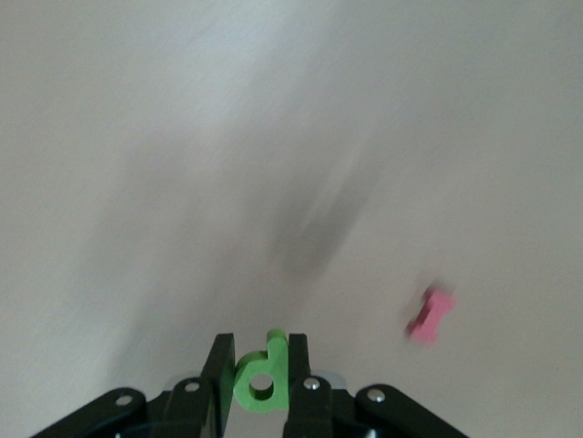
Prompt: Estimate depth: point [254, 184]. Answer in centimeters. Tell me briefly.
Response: Somewhere near 20.3cm.

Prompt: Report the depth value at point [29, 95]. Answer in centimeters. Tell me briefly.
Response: About 17.8cm.

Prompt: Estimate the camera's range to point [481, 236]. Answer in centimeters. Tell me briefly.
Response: Its depth is about 22.8cm.

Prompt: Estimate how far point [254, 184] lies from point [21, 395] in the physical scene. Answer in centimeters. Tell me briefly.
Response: Roughly 17.6cm in a straight line.

